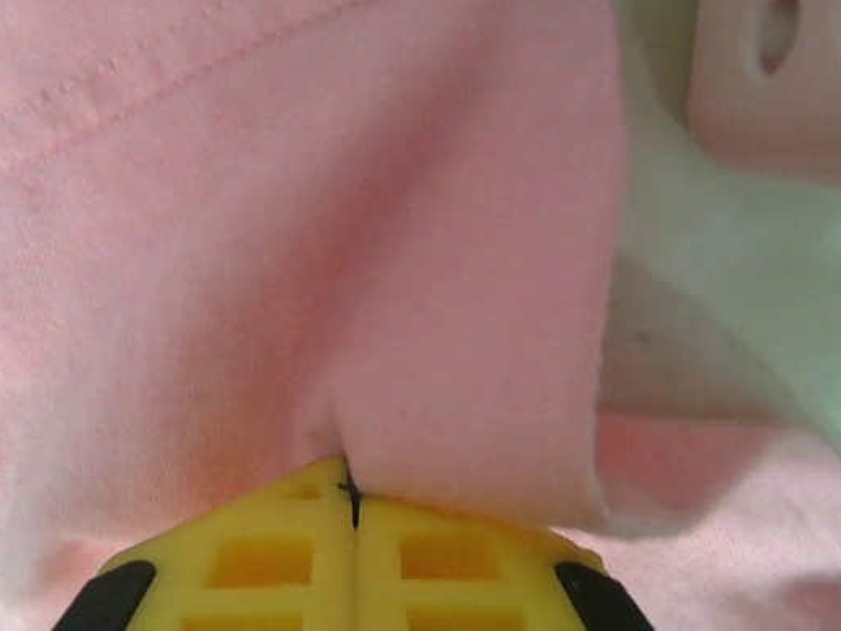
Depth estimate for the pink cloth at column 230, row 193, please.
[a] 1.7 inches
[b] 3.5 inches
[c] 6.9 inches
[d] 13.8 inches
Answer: b
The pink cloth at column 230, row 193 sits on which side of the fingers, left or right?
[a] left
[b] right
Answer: a
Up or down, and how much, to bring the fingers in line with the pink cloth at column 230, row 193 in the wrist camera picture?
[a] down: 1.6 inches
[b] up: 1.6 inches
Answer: b
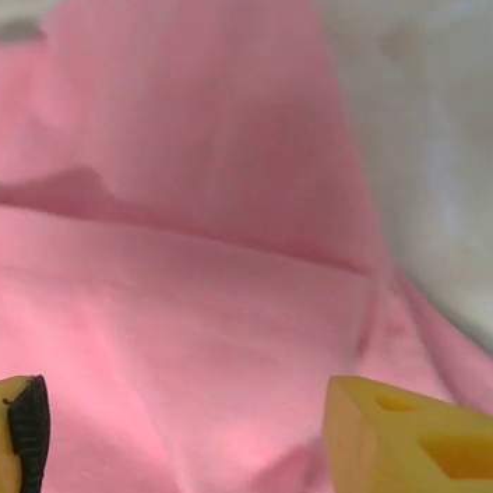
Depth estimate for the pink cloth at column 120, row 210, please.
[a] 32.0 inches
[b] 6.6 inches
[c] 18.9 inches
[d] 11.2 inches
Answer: b
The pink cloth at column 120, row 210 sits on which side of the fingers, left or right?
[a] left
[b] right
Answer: a
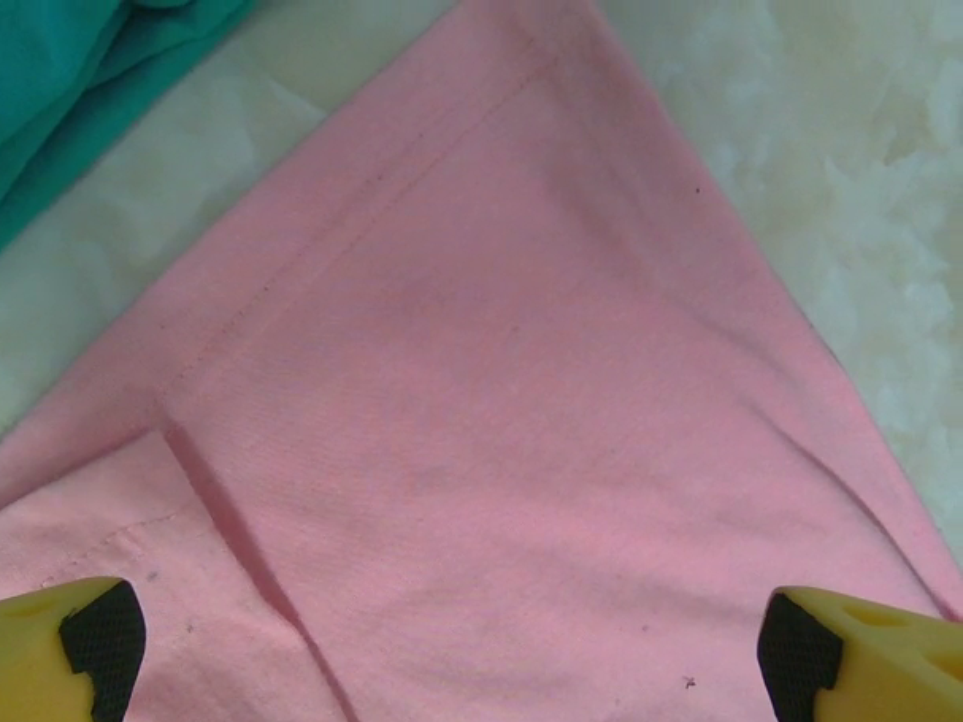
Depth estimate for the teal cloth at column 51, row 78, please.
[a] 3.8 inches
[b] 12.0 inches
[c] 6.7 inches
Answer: a
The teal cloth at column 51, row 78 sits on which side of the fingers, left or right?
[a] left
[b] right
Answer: a
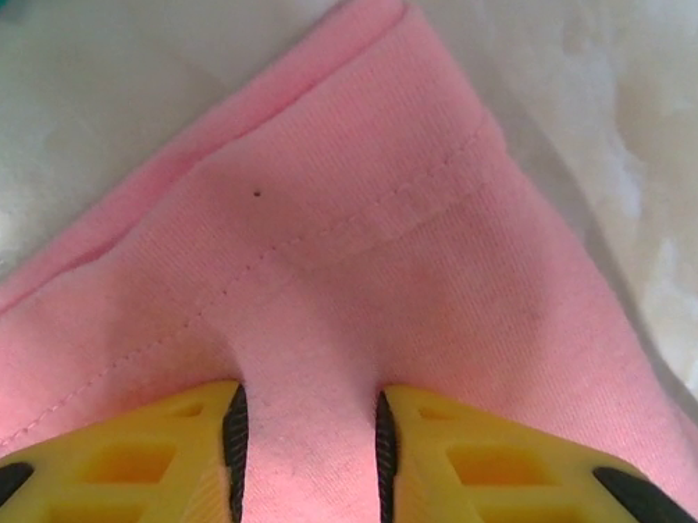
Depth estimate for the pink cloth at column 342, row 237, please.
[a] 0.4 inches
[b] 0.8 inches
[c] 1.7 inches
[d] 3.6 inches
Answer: d
